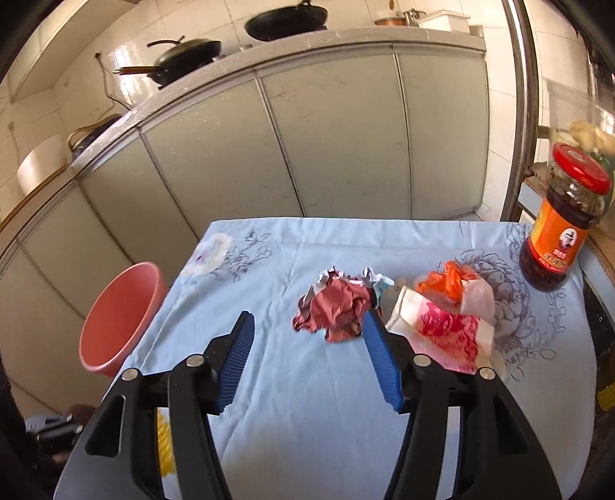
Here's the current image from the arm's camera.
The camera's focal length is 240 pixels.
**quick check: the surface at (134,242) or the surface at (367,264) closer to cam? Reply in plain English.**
Of the two, the surface at (134,242) and the surface at (367,264), the one nearest the camera is the surface at (367,264).

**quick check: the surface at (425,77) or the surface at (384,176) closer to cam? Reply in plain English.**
Of the two, the surface at (425,77) and the surface at (384,176), the one nearest the camera is the surface at (425,77).

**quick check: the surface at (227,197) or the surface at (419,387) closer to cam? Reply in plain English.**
Of the two, the surface at (227,197) and the surface at (419,387), the one nearest the camera is the surface at (419,387).

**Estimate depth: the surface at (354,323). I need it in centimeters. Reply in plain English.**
From the lens, the surface at (354,323) is about 18.1 cm away.

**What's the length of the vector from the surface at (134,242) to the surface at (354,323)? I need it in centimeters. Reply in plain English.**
Measured in 3D, the distance from the surface at (134,242) to the surface at (354,323) is 95.2 cm.

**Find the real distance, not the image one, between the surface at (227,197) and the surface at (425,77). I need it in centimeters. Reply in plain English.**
As the crow flies, the surface at (227,197) to the surface at (425,77) is 73.6 cm.

